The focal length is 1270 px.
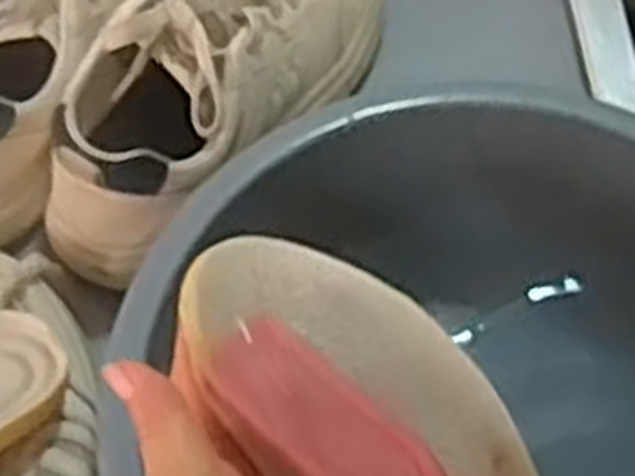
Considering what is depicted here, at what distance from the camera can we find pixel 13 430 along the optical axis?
1.711ft

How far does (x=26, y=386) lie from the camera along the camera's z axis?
0.529m

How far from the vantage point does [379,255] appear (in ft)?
2.081

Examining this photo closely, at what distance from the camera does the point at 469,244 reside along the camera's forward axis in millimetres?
623

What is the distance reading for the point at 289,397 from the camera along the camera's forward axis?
0.425 meters

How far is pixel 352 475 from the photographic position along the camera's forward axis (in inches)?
16.45

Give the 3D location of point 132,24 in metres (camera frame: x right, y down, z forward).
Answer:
(-0.087, -0.099, 0.602)

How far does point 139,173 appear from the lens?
0.568 meters

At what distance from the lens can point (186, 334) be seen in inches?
17.67

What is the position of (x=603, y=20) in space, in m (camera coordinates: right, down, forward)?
(0.159, -0.120, 0.720)

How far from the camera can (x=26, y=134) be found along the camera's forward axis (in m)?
0.610

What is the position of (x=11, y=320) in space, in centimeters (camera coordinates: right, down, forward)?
(-13.2, 3.6, 54.6)
